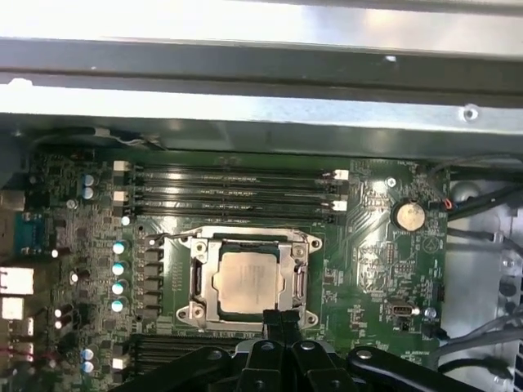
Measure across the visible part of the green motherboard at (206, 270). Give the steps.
True size ≈ 28.1 cm
Opposite edges: (47, 270), (442, 270)
Size in pixels = 442 - 47 = 395 px
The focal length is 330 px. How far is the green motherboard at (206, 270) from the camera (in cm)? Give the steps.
Distance from the camera = focal length * true size / size in pixels = 330 * 28.1 / 395 = 23.5 cm
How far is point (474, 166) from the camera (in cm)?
24.3
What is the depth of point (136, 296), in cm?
23.4
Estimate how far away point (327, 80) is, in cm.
8.2
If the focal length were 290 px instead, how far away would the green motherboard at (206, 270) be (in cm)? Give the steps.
Distance from the camera = focal length * true size / size in pixels = 290 * 28.1 / 395 = 20.6 cm
